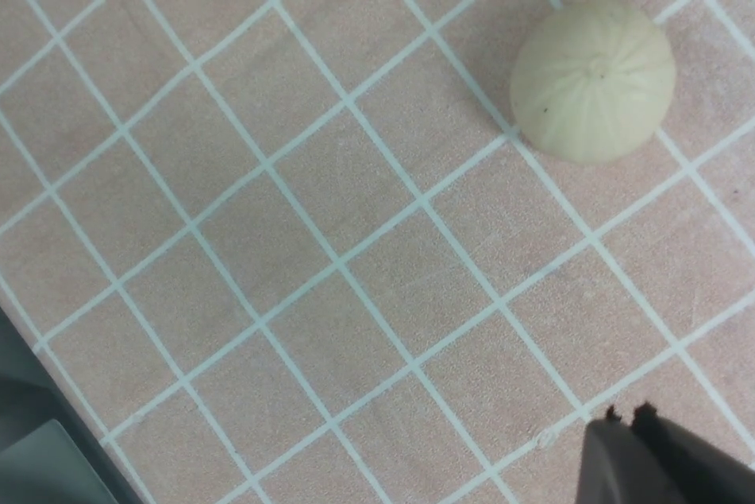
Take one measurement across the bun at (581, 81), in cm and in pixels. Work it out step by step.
True size ≈ 5.2 cm
Edges: (509, 81), (676, 81)
Size in the image = 676 - 509 = 167 px
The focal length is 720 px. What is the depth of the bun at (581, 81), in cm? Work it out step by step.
Distance from the camera = focal length * true size / size in the image = 720 * 5.2 / 167 = 22.4 cm
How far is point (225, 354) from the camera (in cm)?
28.7
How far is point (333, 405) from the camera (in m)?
0.280
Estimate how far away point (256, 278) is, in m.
0.284
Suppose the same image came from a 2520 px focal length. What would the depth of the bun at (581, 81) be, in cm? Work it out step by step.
Distance from the camera = focal length * true size / size in the image = 2520 * 5.2 / 167 = 78.5 cm
